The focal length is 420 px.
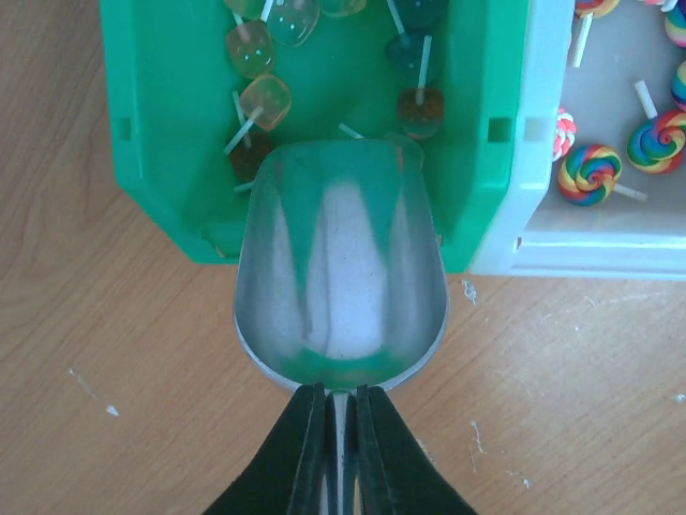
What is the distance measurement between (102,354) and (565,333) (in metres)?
0.254

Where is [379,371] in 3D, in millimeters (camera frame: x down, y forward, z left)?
(28, 104, -10)

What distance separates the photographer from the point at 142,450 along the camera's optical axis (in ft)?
0.840

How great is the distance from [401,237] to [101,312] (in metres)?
0.192

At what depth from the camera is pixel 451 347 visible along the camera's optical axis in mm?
219

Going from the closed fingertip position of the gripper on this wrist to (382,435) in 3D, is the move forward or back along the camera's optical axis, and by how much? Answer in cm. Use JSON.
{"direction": "back", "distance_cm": 2.8}

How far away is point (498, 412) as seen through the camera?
22.6cm

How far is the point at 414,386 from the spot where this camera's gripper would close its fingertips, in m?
0.142

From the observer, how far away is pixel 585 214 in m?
0.183

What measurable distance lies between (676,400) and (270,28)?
0.886ft

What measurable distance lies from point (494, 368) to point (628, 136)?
0.126 meters

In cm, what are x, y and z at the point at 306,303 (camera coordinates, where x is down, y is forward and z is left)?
(1.2, 11.3, 0.9)

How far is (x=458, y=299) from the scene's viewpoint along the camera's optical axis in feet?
0.694

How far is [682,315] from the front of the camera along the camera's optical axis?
203 mm

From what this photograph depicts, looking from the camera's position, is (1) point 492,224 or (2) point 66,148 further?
(2) point 66,148

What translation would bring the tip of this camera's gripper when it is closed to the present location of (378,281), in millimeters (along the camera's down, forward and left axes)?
(-28, 20, -10)

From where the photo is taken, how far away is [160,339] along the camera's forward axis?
235 millimetres

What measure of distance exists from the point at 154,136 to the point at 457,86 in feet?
0.353

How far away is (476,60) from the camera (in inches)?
4.91

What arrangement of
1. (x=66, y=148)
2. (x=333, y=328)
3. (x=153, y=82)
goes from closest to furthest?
(x=333, y=328)
(x=153, y=82)
(x=66, y=148)

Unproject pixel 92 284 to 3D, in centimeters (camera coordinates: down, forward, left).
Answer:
(1.4, 23.0, 13.6)

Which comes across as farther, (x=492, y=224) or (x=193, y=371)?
(x=193, y=371)

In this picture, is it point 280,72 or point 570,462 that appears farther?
point 570,462

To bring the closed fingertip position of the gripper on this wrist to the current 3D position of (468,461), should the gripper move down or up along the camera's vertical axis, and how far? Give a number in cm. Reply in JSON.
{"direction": "down", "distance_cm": 8.0}

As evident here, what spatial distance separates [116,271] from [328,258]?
0.529 feet

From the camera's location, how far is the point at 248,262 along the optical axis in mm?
120

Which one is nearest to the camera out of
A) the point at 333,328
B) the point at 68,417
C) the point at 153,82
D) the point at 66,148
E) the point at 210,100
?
the point at 333,328
